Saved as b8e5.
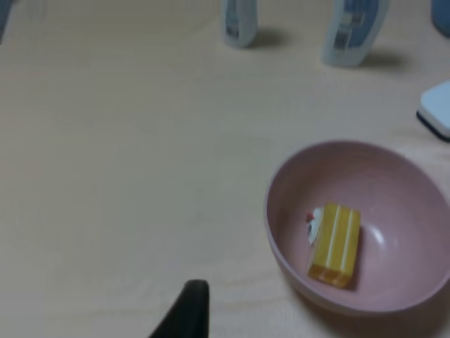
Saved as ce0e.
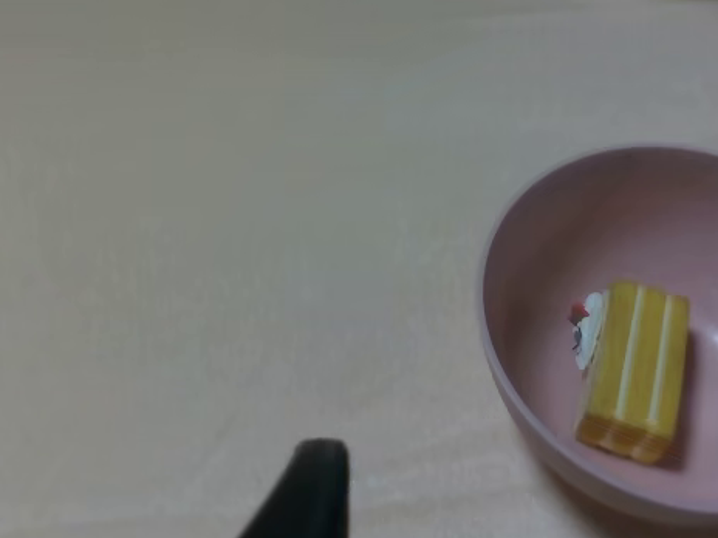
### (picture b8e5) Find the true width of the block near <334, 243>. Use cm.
4.0 cm

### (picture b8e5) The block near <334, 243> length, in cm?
7.2 cm

